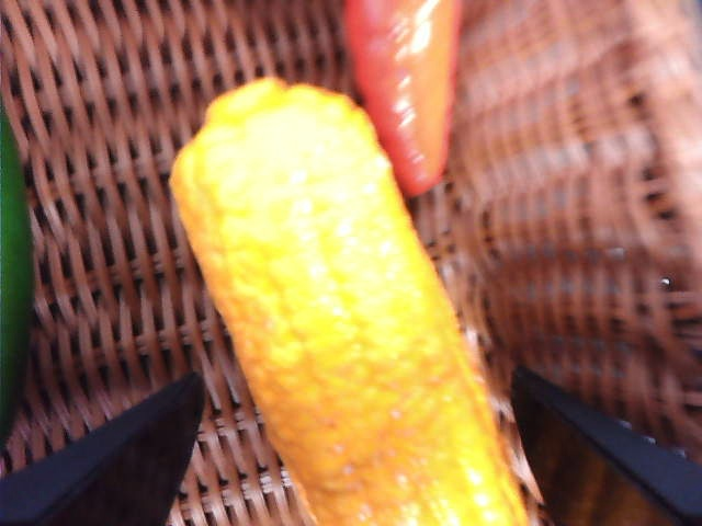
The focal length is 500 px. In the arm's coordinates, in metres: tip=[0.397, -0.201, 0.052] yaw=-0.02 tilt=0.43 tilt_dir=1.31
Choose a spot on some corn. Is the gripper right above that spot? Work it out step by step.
Corn: at (339, 330)
Going straight down, the gripper lands at: (363, 383)
Gap right in the picture ≈ -0.008 m
Gap up in the picture ≈ 0.016 m
Picture right, in the arm's axes = (cos(yaw), sin(yaw)) = (cos(-0.02), sin(-0.02)) = (1.000, -0.020)
Picture up, in the arm's axes = (-sin(yaw), cos(yaw)) = (0.020, 1.000)
Move = gap right × picture right + gap up × picture up = -0.008 × (1.000, -0.020) + 0.016 × (0.020, 1.000) = (-0.008, 0.016) m
New position = tip + move = (0.397, -0.201) + (-0.008, 0.016) = (0.389, -0.185) m
Length of the move = √((-0.008)² + 0.016²) = 0.018 m
Lined up (within 0.02 m)? 0.018 < 0.02, so yes
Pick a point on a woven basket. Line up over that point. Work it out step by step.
Woven basket: at (547, 220)
Going straight down, the gripper lands at: (363, 383)
Gap right in the picture ≈ 0.041 m
Gap up in the picture ≈ 0.039 m
Picture right, in the arm's axes = (cos(yaw), sin(yaw)) = (cos(-0.02), sin(-0.02)) = (1.000, -0.020)
Picture up, in the arm's axes = (-sin(yaw), cos(yaw)) = (0.020, 1.000)
Move = gap right × picture right + gap up × picture up = 0.041 × (1.000, -0.020) + 0.039 × (0.020, 1.000) = (0.042, 0.038) m
New position = tip + move = (0.397, -0.201) + (0.042, 0.038) = (0.439, -0.163) m
Length of the move = √(0.042² + 0.038²) = 0.057 m
Lined up to begin with (within 0.02 m)? 0.057 ≥ 0.02, so no
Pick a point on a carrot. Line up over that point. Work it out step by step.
Carrot: at (407, 77)
Going straight down, the gripper lands at: (363, 383)
Gap right in the picture ≈ 0.009 m
Gap up in the picture ≈ 0.072 m
Picture right, in the arm's axes = (cos(yaw), sin(yaw)) = (cos(-0.02), sin(-0.02)) = (1.000, -0.020)
Picture up, in the arm's axes = (-sin(yaw), cos(yaw)) = (0.020, 1.000)
Move = gap right × picture right + gap up × picture up = 0.009 × (1.000, -0.020) + 0.072 × (0.020, 1.000) = (0.010, 0.072) m
New position = tip + move = (0.397, -0.201) + (0.010, 0.072) = (0.407, -0.129) m
Length of the move = √(0.010² + 0.072²) = 0.073 m
Lined up to begin with (within 0.02 m)? 0.073 ≥ 0.02, so no
